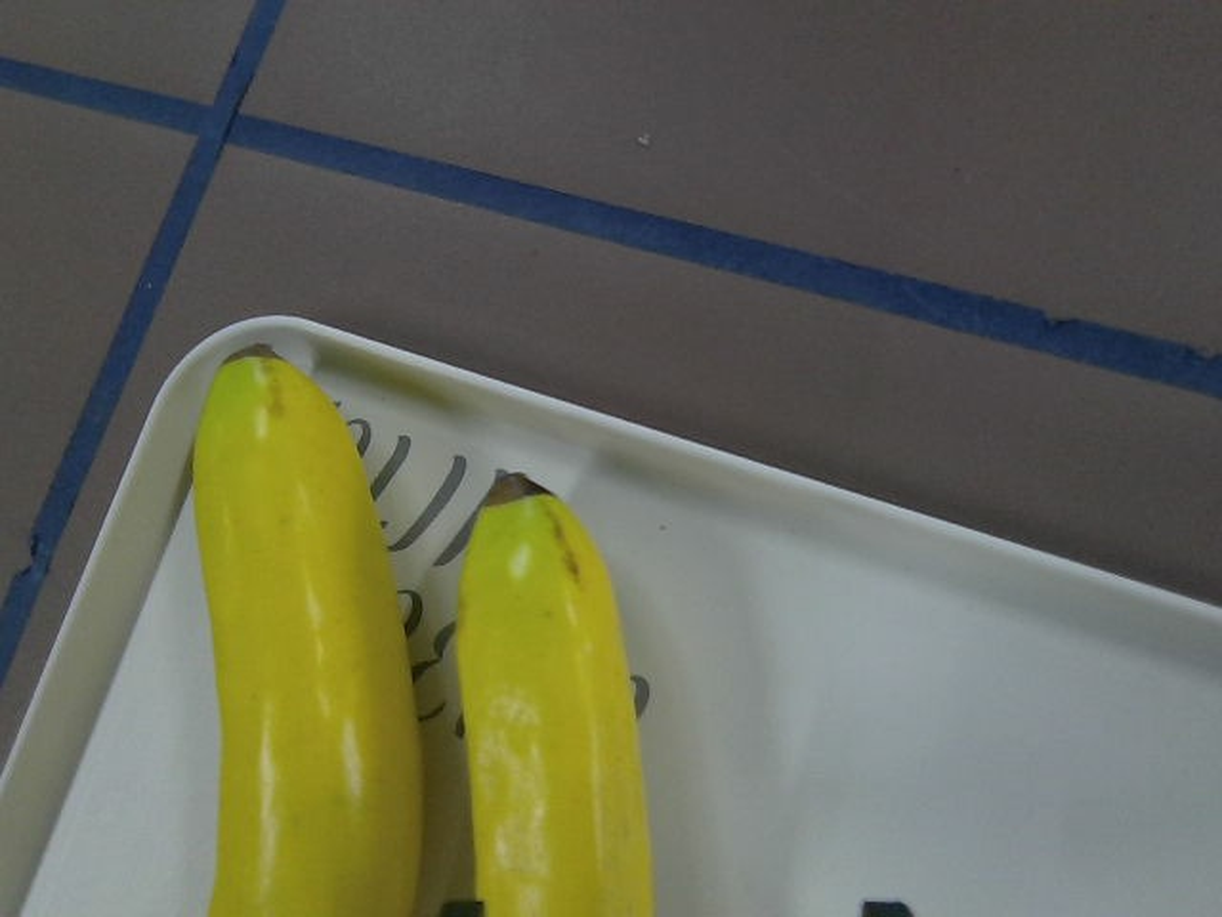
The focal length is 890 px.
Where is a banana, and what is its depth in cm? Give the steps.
Position in the image: (319, 744)
Opposite edges: (212, 636), (399, 628)
Size in the image = √((399 - 212)² + (636 - 628)²) = 187 px
Physical size ≈ 4.1 cm
Distance from the camera = focal length · physical size / size in the image = 890 · 4.1 / 187 = 19.5 cm
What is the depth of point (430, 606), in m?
0.22
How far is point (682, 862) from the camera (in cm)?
19.9
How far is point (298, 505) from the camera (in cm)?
19.8
